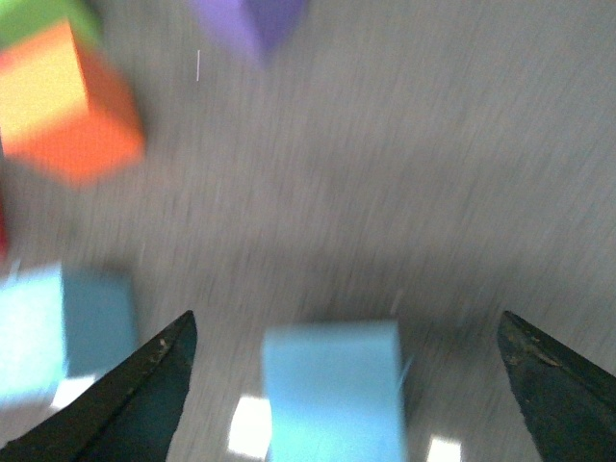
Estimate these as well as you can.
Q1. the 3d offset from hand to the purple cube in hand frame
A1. left by 1.7 inches / up by 2.5 inches / forward by 7.4 inches

